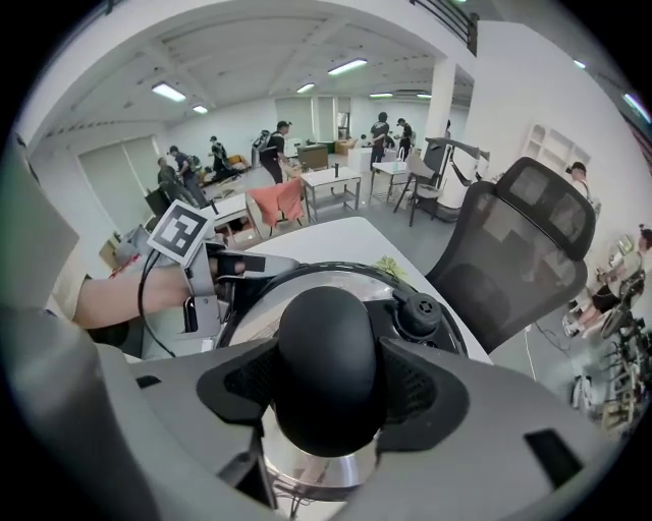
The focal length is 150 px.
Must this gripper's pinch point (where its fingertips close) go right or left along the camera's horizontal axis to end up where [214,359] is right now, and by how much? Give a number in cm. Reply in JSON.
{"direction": "left", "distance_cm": 5.1}

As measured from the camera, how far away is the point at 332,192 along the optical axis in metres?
2.16

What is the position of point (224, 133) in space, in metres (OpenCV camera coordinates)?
(-3.401, -4.116, 3.457)

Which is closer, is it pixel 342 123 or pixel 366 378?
pixel 366 378

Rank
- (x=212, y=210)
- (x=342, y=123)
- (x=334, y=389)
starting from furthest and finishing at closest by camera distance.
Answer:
(x=342, y=123), (x=212, y=210), (x=334, y=389)

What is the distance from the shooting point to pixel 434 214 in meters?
1.90

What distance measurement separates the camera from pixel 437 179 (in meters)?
1.65

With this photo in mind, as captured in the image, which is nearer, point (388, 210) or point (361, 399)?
point (361, 399)

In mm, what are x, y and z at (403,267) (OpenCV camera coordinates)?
(222, 14, 447)

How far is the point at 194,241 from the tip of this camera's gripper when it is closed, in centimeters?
15.4

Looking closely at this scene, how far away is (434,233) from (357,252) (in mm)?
1784

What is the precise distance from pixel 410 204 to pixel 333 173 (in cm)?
131.3

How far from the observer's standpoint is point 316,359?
0.08 metres

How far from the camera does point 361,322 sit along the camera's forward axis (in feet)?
0.32

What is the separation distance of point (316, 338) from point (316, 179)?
1.98 metres

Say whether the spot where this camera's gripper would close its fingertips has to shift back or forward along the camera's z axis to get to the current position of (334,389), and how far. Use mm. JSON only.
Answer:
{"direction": "back", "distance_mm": 30}

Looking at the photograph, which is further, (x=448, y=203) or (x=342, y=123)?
(x=342, y=123)

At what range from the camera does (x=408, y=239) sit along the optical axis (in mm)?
1686

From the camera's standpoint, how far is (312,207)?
6.419 feet

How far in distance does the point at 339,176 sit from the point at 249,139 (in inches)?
184.86

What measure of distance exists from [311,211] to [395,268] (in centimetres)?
192.7

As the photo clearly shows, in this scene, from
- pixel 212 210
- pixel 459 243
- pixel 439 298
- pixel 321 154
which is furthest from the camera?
pixel 321 154

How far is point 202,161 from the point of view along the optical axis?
3.62m

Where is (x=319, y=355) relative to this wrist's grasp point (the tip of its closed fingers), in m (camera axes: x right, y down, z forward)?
(0.000, 0.003, -0.023)

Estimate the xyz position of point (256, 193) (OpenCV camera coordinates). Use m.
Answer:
(-0.866, -0.795, 1.589)

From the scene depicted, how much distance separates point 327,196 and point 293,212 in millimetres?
527

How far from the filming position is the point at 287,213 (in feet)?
6.43
